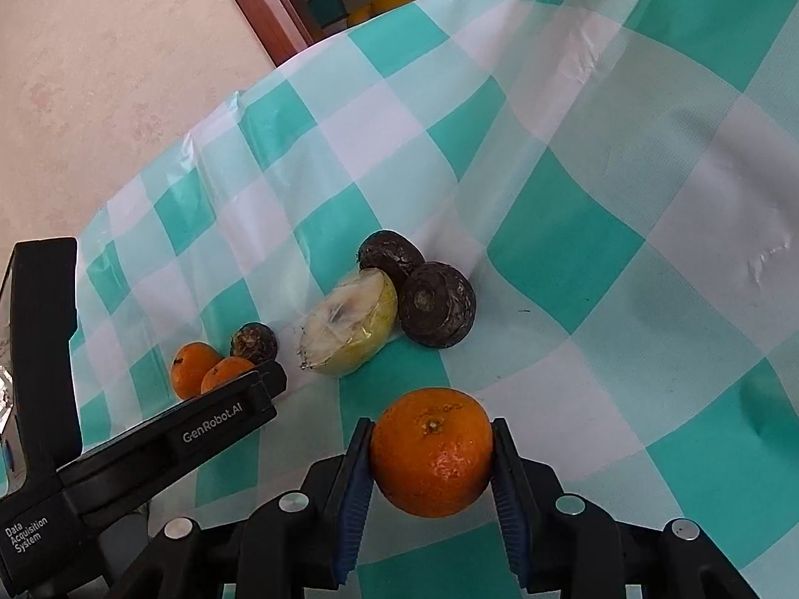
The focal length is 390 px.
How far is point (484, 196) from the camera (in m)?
0.17
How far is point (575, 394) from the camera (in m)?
0.14
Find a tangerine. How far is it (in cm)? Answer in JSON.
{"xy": [432, 451], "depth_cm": 9.7}
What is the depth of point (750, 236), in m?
0.08
